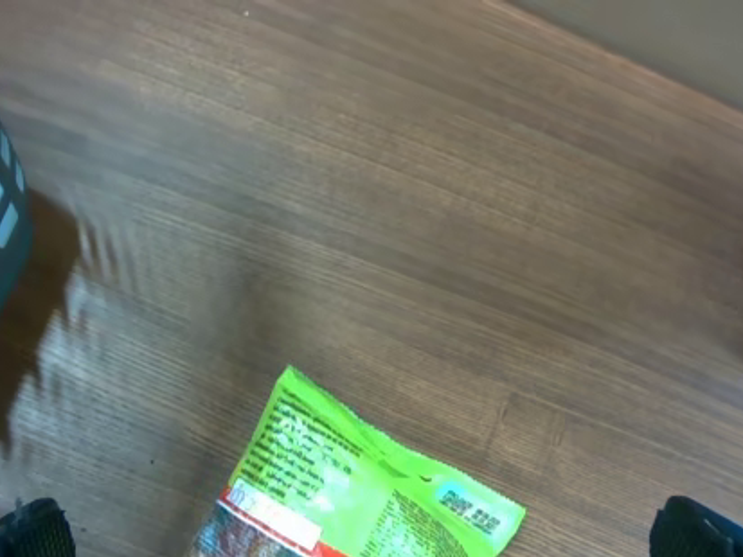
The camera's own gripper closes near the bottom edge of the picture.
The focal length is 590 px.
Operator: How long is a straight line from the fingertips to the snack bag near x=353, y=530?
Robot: About 187 millimetres from the snack bag near x=353, y=530.
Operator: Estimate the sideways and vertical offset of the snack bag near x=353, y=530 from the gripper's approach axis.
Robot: Move 4 millimetres left and 133 millimetres down.
